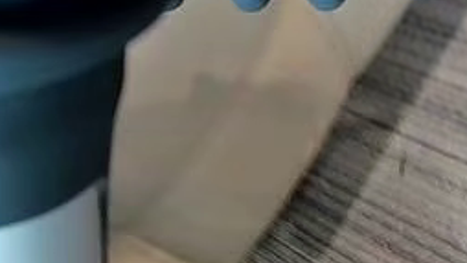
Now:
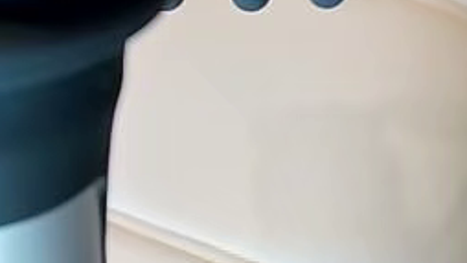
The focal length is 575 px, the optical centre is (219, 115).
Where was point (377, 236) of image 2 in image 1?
out of view
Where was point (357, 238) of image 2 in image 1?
out of view
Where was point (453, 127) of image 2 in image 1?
out of view
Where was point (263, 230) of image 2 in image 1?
out of view
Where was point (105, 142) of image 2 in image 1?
on the gripper
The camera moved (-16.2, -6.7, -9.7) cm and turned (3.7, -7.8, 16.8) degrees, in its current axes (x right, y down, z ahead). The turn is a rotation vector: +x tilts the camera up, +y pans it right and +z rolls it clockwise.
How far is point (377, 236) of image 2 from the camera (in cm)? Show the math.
Same point in image 1: out of view, so can't triangulate
Depth by eye ≈ 32.2 cm
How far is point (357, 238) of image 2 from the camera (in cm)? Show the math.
Same point in image 1: out of view, so can't triangulate
Depth by eye ≈ 32.3 cm
